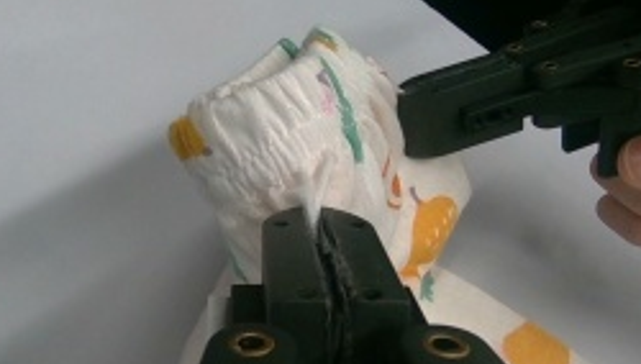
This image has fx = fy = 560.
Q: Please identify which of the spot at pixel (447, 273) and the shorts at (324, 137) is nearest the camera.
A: the shorts at (324, 137)
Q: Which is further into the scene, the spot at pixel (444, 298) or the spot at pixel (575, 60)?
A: the spot at pixel (444, 298)
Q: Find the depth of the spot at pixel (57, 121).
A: 7.7 inches
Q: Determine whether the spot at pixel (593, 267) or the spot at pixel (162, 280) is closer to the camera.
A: the spot at pixel (162, 280)
